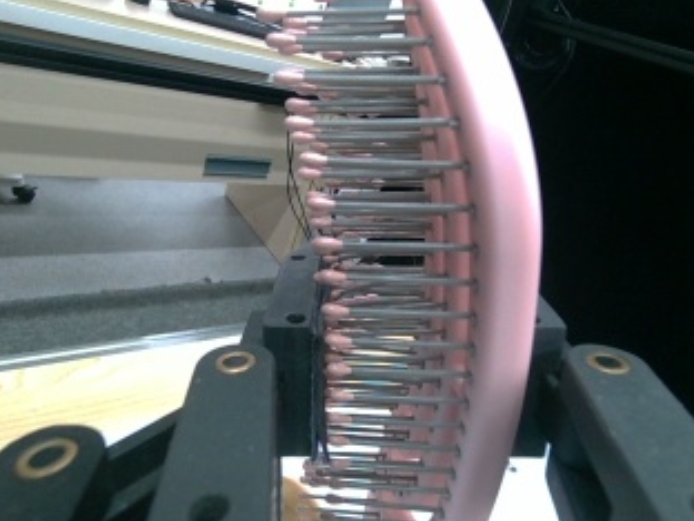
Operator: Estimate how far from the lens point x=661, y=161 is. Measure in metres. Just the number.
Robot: 1.077
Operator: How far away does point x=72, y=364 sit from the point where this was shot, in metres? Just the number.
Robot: 0.403
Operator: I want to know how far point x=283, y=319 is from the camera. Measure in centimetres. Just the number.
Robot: 8.4
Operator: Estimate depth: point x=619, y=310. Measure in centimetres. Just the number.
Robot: 121.2
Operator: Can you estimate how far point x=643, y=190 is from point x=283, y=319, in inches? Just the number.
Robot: 49.9
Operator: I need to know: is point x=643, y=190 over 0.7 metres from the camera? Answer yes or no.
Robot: yes
